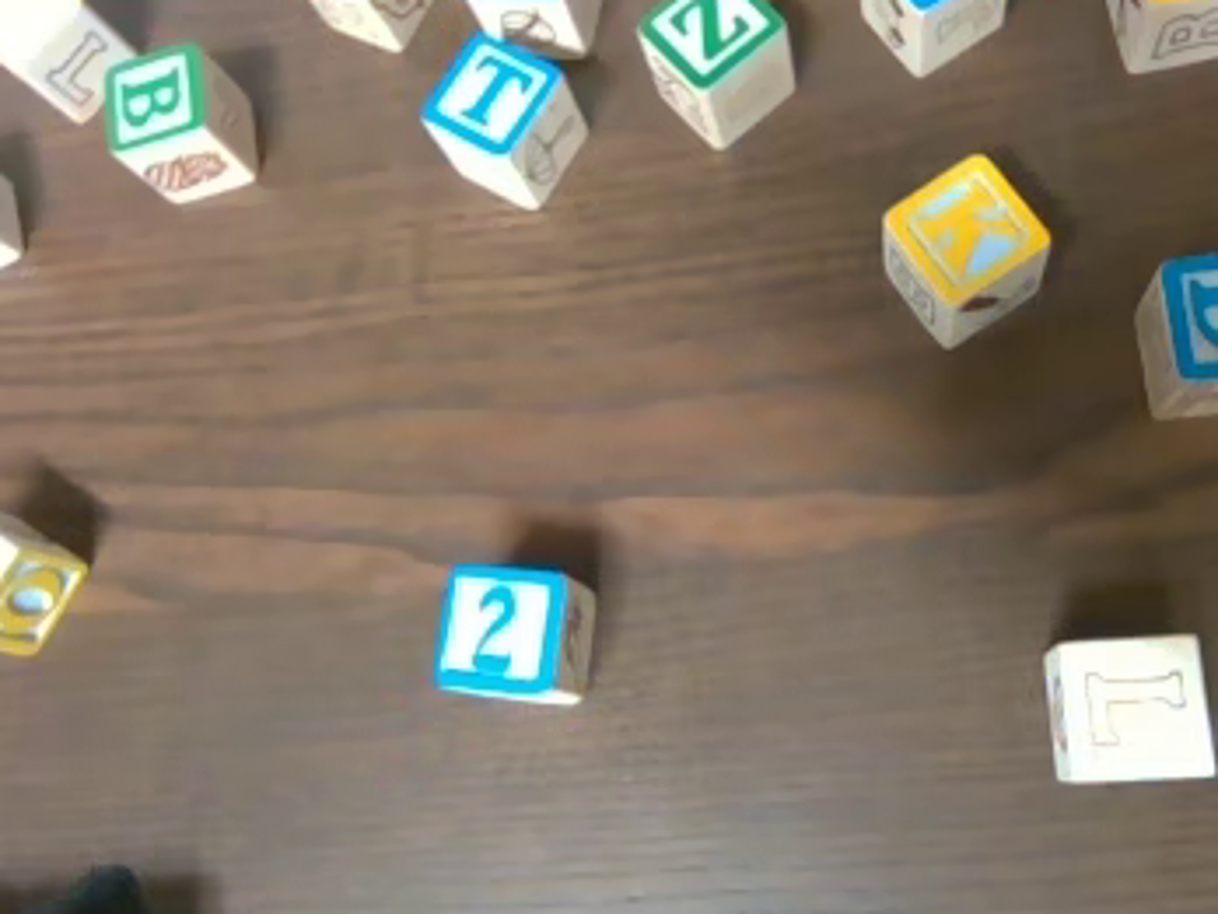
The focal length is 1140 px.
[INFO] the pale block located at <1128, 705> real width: 3.3 cm.
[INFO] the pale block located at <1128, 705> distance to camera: 24.4 cm.
